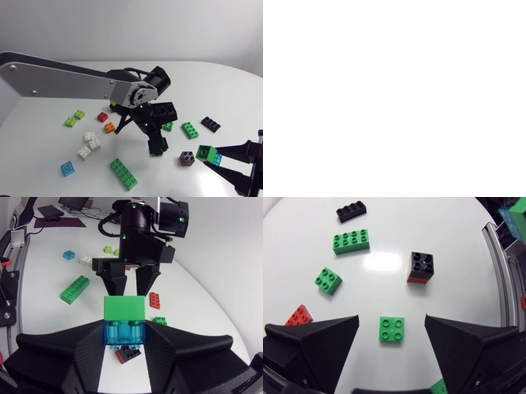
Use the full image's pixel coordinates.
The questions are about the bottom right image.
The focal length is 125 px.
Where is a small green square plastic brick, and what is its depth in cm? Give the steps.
Location: (392, 329)
Edges: (379, 328), (404, 329)
Apparent size = √((404 − 379)² + (329 − 328)²) = 25 px
Actual size ≈ 3.2 cm
Depth = focal length × actual size ÷ apparent size = 125 × 3.2 ÷ 25 = 16.0 cm
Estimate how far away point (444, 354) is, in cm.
7.7
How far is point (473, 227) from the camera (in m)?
0.251
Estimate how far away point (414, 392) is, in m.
0.137
